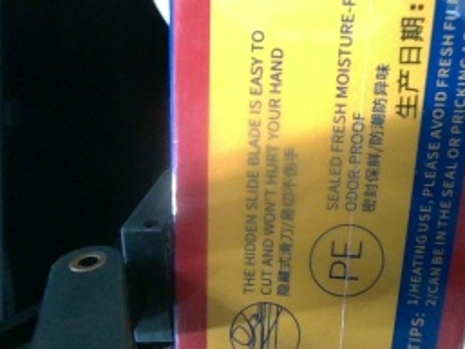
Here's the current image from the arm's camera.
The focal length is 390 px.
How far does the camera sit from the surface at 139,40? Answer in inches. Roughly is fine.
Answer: Close to 32 in.
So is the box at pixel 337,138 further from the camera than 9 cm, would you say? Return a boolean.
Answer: false
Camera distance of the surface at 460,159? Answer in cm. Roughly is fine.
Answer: About 7 cm from the camera.
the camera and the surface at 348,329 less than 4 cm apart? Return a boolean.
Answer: false
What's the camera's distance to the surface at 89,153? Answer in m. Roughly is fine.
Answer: I'd estimate 0.83 m.
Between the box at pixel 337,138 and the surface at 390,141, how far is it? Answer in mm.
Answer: roughly 9 mm
